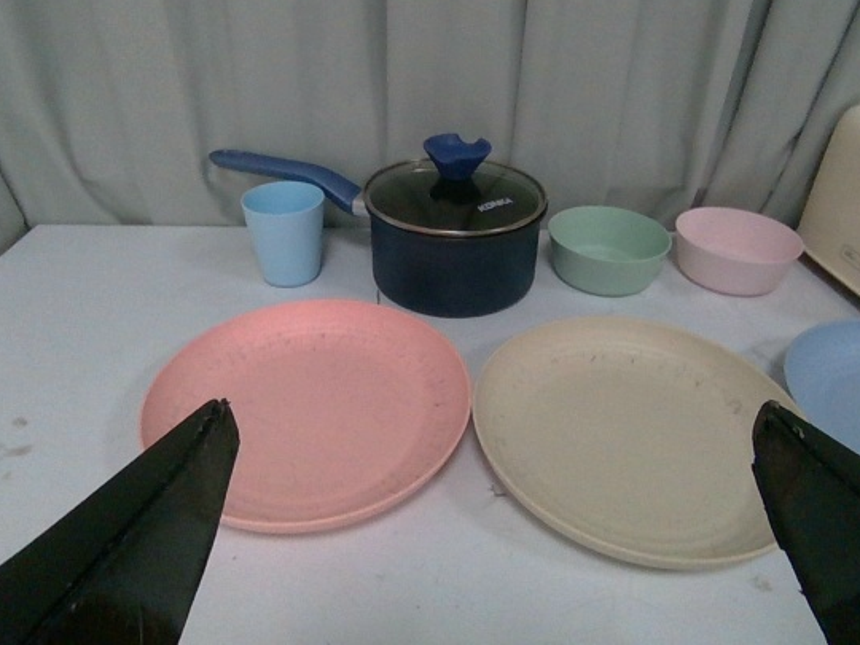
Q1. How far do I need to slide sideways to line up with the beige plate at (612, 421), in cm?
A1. 12.6 cm to the right or so.

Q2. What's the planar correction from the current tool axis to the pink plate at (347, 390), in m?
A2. Aligning the claw with the pink plate at (347, 390) in the gripper's frame takes 0.065 m to the left and 0.250 m down.

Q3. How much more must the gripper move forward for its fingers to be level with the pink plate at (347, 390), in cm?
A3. Around 29.6 cm forward.

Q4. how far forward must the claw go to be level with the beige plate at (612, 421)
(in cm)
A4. 26.1 cm more.

